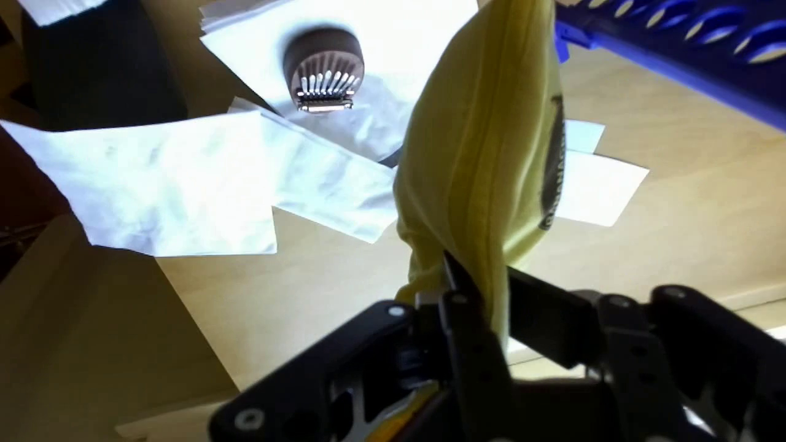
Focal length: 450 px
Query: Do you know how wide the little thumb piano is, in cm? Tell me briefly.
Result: 5.1 centimetres
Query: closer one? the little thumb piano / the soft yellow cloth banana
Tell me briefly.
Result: The soft yellow cloth banana sits closer.
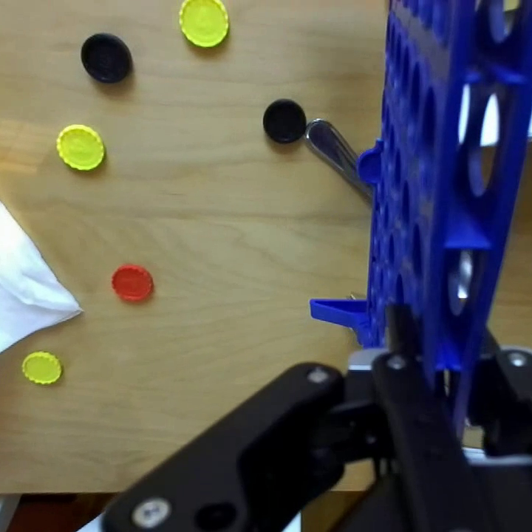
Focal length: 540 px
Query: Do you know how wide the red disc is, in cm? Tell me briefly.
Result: 3.5 centimetres
